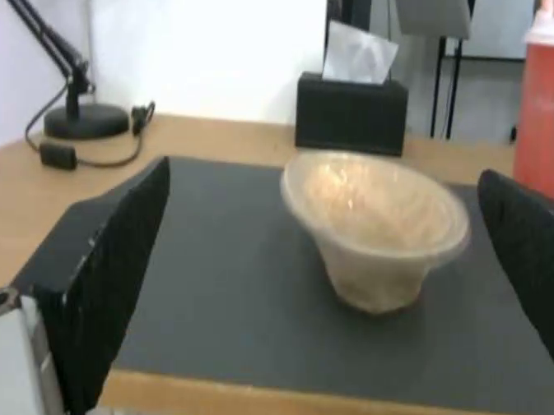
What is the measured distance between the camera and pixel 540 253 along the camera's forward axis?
9.5 centimetres

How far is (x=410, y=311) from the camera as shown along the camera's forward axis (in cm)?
34.8

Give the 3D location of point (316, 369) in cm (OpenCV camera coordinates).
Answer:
(2.9, 8.7, 29.0)

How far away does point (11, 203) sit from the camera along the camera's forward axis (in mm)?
470

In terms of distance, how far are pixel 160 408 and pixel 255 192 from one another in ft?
0.934

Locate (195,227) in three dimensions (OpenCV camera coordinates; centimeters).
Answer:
(-9.0, 1.6, 44.8)

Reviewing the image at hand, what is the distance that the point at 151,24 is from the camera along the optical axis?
2.884 feet

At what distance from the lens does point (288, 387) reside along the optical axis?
0.275m

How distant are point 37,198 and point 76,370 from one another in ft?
1.560

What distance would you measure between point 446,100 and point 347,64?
88.80 inches

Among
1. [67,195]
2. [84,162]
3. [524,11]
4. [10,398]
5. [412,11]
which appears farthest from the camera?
[524,11]

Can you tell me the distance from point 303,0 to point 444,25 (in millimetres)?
1255

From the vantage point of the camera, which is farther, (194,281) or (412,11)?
(412,11)

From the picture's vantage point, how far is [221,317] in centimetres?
32.5

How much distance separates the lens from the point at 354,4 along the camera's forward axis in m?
0.948

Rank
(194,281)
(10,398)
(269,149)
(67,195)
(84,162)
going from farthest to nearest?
(269,149) > (84,162) > (67,195) > (194,281) > (10,398)

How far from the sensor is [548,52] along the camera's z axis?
1.207 feet

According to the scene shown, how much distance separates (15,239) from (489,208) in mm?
432

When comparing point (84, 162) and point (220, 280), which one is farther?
point (84, 162)

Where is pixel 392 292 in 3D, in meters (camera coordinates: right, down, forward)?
(0.093, 0.051, 0.320)

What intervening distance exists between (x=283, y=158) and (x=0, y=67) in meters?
0.691

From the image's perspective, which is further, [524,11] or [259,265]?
[524,11]

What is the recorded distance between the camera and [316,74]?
770mm
